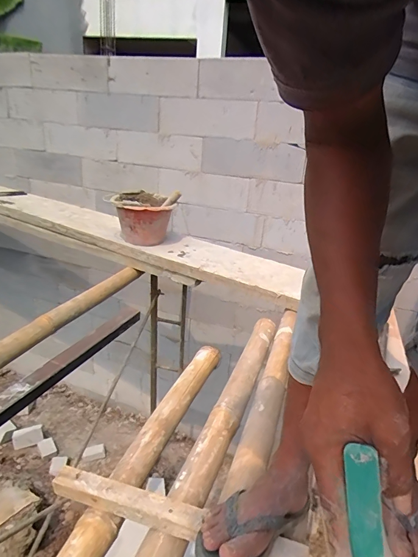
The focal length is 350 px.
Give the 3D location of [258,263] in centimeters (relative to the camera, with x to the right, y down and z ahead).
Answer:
(21.9, -6.6, 155.7)

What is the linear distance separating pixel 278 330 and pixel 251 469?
586 millimetres

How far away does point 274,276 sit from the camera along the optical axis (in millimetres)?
1489

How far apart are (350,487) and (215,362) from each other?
0.88 meters

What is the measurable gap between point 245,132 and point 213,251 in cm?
87.3

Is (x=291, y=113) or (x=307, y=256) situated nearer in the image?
(x=291, y=113)

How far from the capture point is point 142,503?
24.06 inches

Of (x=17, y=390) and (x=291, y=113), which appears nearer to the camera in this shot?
(x=17, y=390)

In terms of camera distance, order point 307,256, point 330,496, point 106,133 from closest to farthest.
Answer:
point 330,496 < point 307,256 < point 106,133

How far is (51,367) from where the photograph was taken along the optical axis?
3.468 ft

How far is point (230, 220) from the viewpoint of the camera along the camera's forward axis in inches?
88.52

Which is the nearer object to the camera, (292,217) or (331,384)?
(331,384)

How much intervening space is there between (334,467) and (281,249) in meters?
2.07

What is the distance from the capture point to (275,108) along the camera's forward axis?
6.573ft

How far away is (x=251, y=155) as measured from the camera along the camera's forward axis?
6.993 ft

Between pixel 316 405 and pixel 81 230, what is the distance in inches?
70.70

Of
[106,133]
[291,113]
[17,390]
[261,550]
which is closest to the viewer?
[261,550]

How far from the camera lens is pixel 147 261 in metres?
1.66

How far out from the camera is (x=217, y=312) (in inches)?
99.37

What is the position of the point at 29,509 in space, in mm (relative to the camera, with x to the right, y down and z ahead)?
(-1062, 1369, 2093)

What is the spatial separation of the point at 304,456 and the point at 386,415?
0.40 metres

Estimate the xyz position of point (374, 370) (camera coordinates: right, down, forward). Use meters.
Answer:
(0.124, 0.069, 0.265)

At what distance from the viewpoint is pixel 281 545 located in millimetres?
554
